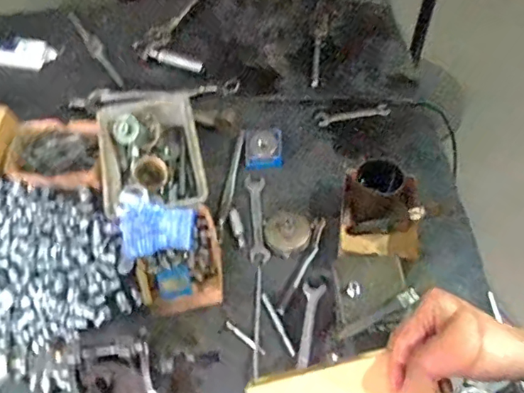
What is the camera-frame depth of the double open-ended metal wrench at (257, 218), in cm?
91.6
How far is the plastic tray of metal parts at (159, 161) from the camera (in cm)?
95.1
